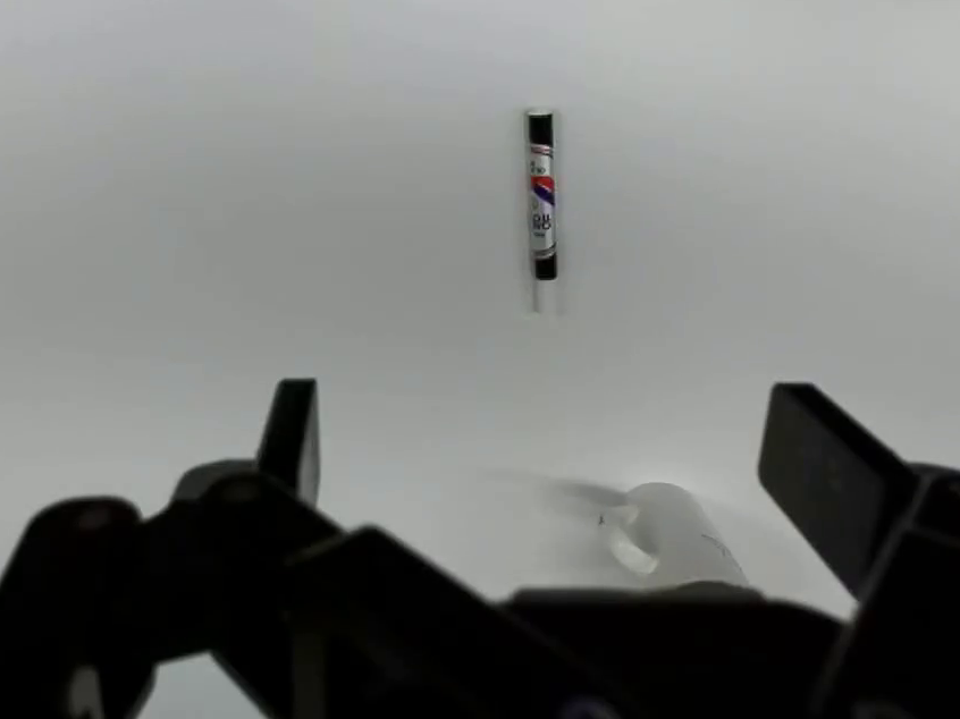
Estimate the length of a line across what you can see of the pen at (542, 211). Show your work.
True size ≈ 14.0 cm
Opposite edges: (540, 110), (545, 311)
Apparent size = √((545 − 540)² + (311 − 110)²) = 201 px
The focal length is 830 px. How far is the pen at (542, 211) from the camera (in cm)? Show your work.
Distance = focal length × true size ÷ apparent size = 830 × 14.0 ÷ 201 = 57.8 cm
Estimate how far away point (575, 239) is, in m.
0.58
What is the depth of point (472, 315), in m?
0.61
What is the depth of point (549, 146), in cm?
55.2
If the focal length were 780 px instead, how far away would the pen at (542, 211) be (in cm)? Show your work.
Distance = focal length × true size ÷ apparent size = 780 × 14.0 ÷ 201 = 54.3 cm
